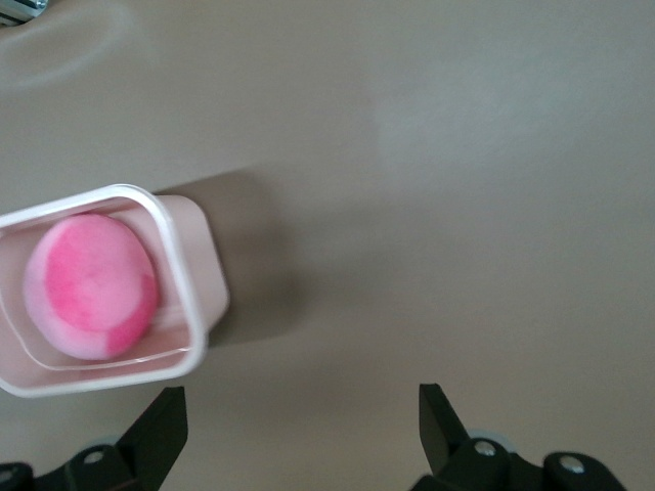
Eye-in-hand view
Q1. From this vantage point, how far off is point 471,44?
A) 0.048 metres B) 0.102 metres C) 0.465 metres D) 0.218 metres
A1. C)

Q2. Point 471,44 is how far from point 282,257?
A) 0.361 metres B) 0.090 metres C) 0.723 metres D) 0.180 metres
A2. A)

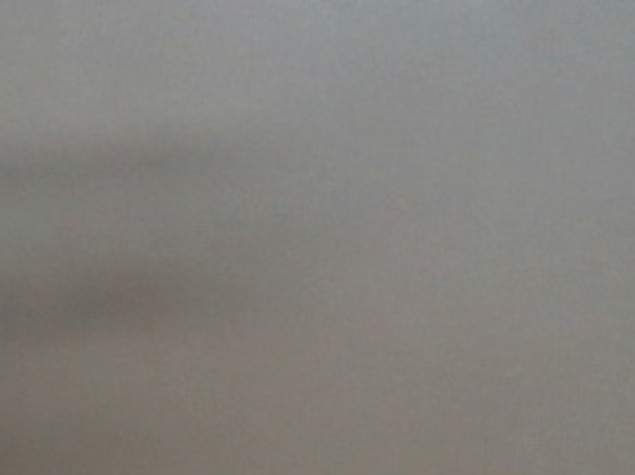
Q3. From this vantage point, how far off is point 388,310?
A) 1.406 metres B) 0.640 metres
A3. B)

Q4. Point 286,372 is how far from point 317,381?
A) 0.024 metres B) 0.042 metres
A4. A)

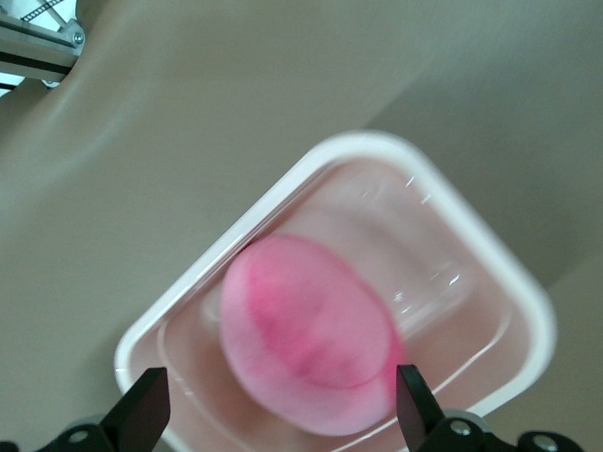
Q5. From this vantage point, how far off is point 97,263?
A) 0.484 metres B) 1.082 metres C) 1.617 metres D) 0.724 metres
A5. A)

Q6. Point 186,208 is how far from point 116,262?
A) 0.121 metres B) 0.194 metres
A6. A)

